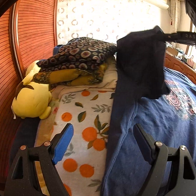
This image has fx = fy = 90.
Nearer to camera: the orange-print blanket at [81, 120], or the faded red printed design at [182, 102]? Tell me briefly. That would be the orange-print blanket.
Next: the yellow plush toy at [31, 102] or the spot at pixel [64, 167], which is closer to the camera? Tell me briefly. That would be the spot at pixel [64, 167].
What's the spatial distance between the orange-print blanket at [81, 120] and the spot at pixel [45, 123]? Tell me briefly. About 351 millimetres, straight-line.
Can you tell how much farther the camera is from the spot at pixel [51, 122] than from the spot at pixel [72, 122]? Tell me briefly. The spot at pixel [51, 122] sits 255 millimetres further back.
